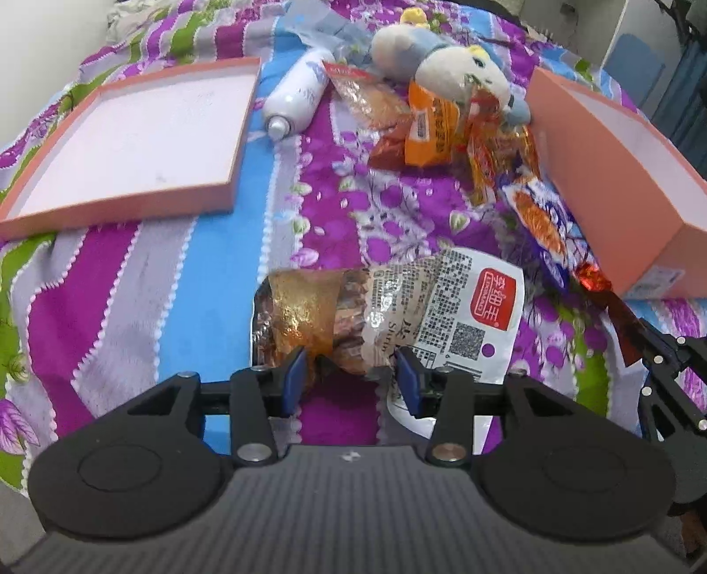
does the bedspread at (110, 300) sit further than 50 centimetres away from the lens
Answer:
no
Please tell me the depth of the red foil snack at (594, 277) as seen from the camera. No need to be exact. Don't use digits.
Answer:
twenty-two centimetres
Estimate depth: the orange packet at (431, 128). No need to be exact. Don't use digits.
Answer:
thirty centimetres
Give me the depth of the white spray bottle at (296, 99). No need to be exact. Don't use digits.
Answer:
thirty-two centimetres
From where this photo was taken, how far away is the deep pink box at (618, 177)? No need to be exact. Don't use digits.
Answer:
twenty-five centimetres
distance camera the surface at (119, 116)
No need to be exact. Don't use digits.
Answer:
thirty-seven centimetres
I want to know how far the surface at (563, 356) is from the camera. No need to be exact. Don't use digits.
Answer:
twenty-one centimetres
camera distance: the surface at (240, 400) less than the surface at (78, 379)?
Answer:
yes
